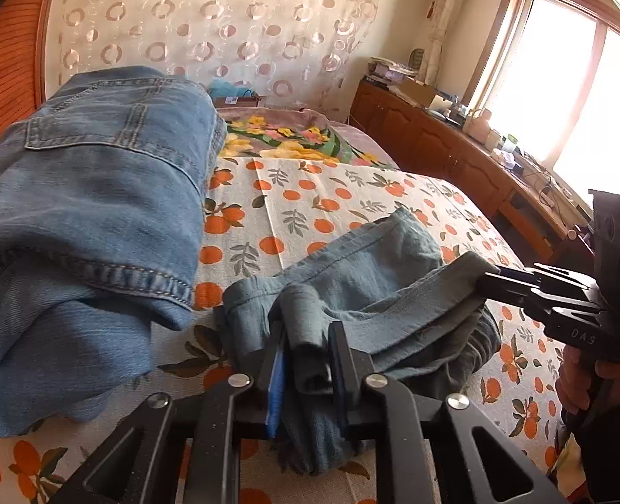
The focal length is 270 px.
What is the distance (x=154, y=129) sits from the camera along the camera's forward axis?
4.84 inches

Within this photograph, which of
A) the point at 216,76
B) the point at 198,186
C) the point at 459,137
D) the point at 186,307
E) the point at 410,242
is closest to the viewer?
the point at 186,307

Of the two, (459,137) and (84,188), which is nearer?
(84,188)

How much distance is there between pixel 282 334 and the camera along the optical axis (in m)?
0.107

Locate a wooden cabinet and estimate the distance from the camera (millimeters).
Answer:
(446,147), 1383 millimeters

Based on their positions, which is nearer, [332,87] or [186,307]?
[186,307]

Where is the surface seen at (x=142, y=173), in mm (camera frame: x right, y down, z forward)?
(-75, -36, 100)

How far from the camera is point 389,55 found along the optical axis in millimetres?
1780

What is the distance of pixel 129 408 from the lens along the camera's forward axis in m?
0.108

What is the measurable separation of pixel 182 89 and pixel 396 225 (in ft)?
0.754

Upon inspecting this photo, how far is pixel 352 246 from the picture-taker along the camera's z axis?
0.773 feet

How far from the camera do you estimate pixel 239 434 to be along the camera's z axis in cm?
6.1

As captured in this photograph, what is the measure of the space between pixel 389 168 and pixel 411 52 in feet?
5.364

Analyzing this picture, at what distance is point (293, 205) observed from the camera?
274mm

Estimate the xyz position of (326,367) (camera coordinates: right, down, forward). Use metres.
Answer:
(0.007, 0.048, 0.105)

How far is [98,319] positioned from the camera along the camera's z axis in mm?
71

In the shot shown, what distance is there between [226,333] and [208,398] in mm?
98

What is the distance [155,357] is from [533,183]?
1.842m
